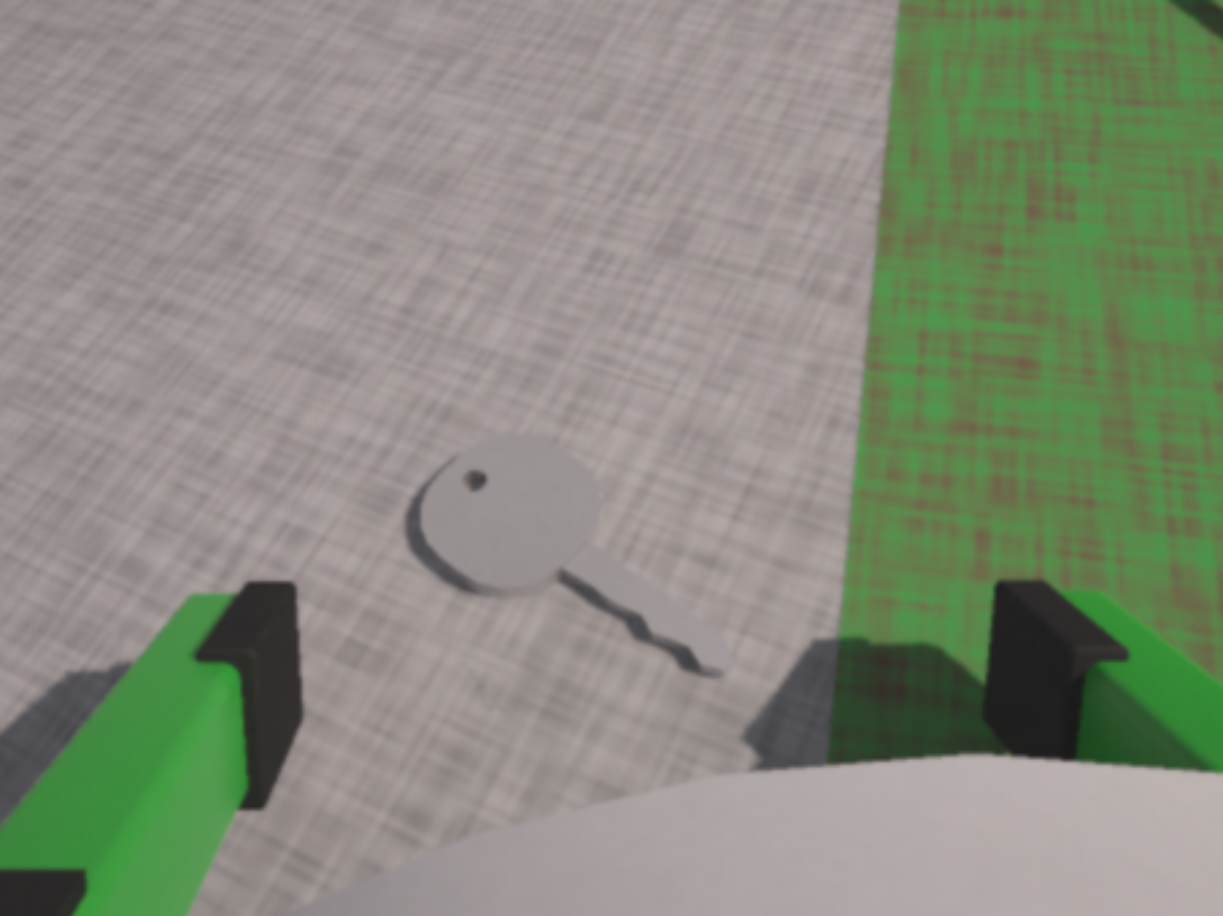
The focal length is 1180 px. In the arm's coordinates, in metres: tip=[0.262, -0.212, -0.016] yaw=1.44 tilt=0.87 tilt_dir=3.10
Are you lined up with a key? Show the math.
Key: at (546, 539)
Spot straight below the gripper: (648, 711)
Offset right in the picture ~ -0.014 m
Offset up in the picture ~ 0.026 m
Picture right, in the arm's axes = (cos(yaw), sin(yaw)) = (cos(1.44), sin(1.44)) = (0.130, 0.991)
Picture up, in the arm's axes = (-sin(yaw), cos(yaw)) = (-0.991, 0.130)
Move = offset right * picture right + offset up * picture up = -0.014 * (0.130, 0.991) + 0.026 * (-0.991, 0.130) = (-0.028, -0.010) m
Target = tip + move = (0.262, -0.212) + (-0.028, -0.010) = (0.234, -0.222) m
Distance to move = sqrt((-0.028)**2 + (-0.010)**2) = 0.030 m
Lined up (within 0.02 m)? 0.030 >= 0.02, so no
